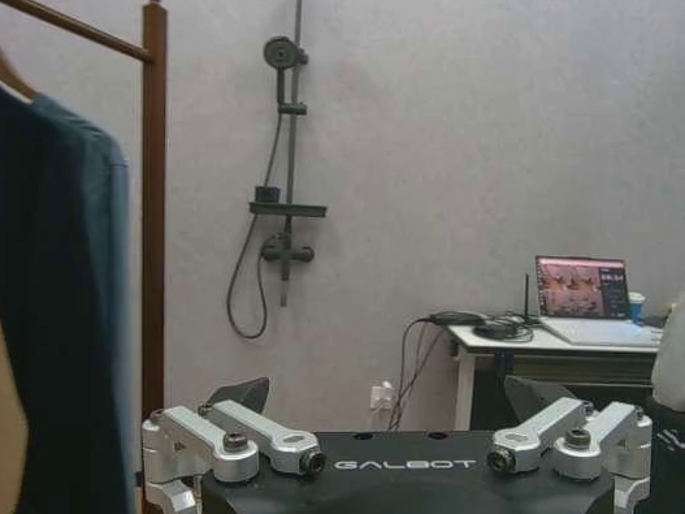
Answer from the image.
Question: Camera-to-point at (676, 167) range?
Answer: About 6.5 feet from the camera.

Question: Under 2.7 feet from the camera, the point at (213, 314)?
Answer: no

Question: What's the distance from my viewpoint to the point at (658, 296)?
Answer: Approximately 6.6 feet.

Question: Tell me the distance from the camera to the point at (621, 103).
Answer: Roughly 6.4 feet from the viewpoint.

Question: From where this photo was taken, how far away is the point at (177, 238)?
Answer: Maybe 6.3 feet.

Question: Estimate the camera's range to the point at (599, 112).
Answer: It's 6.4 feet away.

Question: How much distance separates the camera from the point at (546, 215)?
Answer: I'd estimate 6.5 feet.

